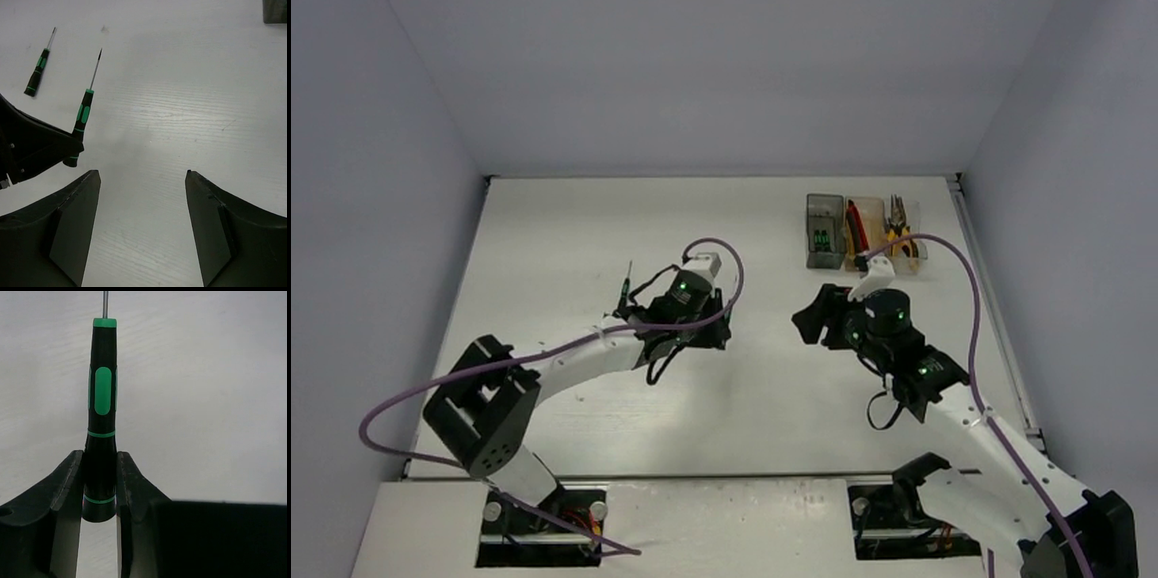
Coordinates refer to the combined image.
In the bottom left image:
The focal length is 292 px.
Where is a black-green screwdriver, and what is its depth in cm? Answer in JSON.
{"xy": [101, 401], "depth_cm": 12.6}
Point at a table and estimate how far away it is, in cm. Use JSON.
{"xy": [246, 353], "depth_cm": 26.2}
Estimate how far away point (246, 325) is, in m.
0.26
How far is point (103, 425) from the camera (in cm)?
13.0
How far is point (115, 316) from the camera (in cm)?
21.1
